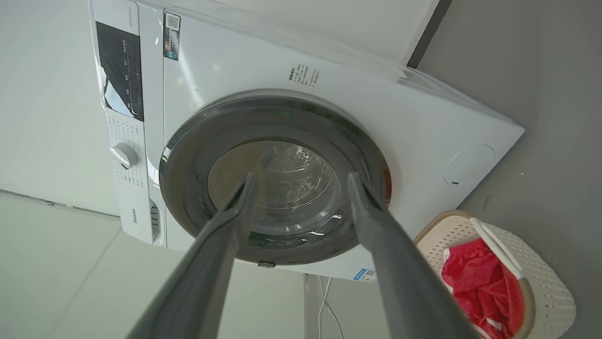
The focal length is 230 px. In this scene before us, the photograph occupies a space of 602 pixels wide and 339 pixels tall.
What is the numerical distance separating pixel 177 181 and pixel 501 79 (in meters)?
0.81

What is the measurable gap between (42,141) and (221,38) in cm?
208.0

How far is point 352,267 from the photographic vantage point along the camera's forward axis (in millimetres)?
724

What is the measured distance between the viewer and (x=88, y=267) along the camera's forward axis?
4.984 ft

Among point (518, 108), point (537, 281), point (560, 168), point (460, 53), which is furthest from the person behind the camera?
point (460, 53)

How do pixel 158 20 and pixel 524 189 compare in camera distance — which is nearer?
pixel 158 20

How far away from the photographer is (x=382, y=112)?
43.1cm

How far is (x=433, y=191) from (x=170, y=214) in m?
0.65

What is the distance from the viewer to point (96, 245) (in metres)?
1.68

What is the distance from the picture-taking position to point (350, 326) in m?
1.00

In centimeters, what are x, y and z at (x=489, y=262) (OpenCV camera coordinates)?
(36.1, 18.4, 42.8)

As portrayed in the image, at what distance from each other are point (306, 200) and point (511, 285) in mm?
436

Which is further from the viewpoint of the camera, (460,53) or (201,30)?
(460,53)

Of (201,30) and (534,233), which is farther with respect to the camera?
(534,233)

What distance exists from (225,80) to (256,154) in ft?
0.56

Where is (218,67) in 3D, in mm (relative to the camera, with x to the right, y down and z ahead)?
(-132, -163, 384)

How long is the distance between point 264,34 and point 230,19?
0.296ft

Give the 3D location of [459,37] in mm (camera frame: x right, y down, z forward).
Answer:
(526, -420, 746)

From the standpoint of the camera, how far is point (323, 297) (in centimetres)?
133.3

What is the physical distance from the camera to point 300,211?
63.9cm

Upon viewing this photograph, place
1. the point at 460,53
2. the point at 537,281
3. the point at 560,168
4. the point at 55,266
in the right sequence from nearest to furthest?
the point at 537,281 → the point at 560,168 → the point at 460,53 → the point at 55,266

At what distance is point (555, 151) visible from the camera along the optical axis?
1.399 feet

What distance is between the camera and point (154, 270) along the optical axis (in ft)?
5.21
